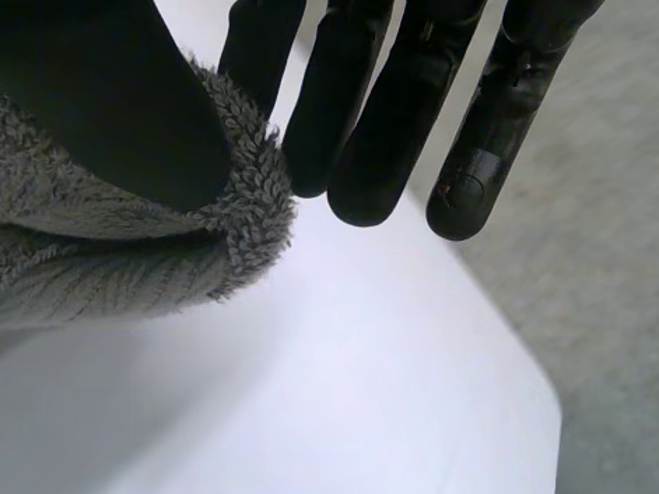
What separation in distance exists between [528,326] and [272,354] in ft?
1.466

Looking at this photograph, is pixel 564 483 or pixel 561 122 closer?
pixel 561 122

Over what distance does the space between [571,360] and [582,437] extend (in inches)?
4.23

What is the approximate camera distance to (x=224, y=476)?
0.941 ft

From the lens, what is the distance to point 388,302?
50.8cm

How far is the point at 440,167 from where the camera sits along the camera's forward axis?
0.684 meters

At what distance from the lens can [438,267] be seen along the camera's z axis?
644 millimetres

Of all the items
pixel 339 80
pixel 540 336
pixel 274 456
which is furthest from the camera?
pixel 540 336

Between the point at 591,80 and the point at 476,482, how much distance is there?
0.417m

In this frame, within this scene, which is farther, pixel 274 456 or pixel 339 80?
pixel 274 456

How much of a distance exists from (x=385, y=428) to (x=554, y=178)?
37.6cm

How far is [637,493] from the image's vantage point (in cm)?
71.8

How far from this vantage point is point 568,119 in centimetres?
61.3

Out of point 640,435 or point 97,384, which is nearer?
point 97,384

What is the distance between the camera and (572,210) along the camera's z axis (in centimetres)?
64.2

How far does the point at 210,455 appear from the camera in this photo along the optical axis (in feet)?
0.942

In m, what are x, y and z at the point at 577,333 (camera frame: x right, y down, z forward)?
(0.294, 0.103, 0.684)

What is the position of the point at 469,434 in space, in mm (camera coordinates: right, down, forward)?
(121, 163, 492)

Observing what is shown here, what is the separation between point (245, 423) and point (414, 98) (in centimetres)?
24.2

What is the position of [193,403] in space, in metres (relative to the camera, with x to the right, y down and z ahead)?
(-0.074, 0.085, 0.295)

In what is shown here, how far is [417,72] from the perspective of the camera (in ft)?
0.407

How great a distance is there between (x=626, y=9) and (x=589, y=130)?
121mm

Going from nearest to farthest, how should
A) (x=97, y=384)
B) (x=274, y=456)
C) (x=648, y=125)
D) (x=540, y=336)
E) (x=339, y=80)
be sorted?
(x=339, y=80), (x=97, y=384), (x=274, y=456), (x=648, y=125), (x=540, y=336)
